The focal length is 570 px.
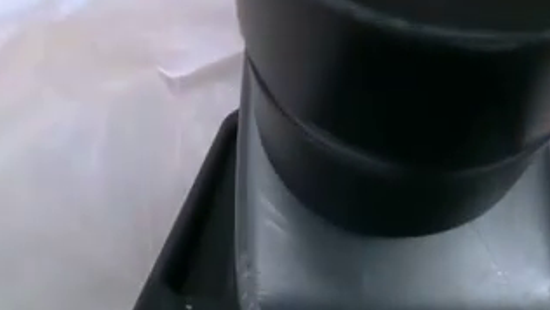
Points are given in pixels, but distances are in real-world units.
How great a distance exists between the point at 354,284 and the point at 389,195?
0.014m

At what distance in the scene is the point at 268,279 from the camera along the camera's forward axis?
6.9 centimetres

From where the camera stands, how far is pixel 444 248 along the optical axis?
69mm

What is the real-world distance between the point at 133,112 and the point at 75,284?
58mm

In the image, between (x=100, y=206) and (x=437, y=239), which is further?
(x=100, y=206)

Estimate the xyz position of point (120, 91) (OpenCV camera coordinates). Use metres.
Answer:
(-0.050, -0.021, 0.187)

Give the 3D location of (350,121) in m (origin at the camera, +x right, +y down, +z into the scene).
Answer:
(0.007, -0.003, 0.052)

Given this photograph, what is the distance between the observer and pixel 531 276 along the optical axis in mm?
68

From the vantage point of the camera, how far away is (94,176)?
0.187 metres

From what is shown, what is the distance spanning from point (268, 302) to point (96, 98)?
5.30 inches

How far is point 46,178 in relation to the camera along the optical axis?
0.594ft

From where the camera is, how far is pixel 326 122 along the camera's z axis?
54 mm

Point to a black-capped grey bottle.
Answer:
[460, 47]

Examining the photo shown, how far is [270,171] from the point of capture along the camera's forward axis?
73 mm

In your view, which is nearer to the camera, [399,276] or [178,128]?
[399,276]

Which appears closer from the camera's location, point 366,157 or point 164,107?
point 366,157

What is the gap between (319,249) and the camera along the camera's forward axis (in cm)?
7.0

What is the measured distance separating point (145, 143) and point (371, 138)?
14.9cm
